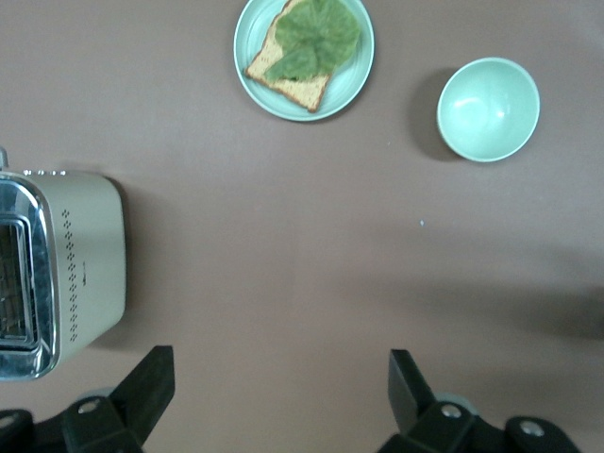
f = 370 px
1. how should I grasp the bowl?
pinch it gently by the rim
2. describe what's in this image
A top-down view of a table with a toaster at the left, a plate holding bread topped with a green leaf, an empty mint bowl at the upper right, and two black gripper fingers at the bottom.
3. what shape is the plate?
round
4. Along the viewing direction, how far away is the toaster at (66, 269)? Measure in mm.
Roughly 443 millimetres.
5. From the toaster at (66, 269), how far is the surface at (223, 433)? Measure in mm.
roughly 394 millimetres
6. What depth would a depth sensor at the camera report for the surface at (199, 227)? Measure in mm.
Around 586 millimetres.
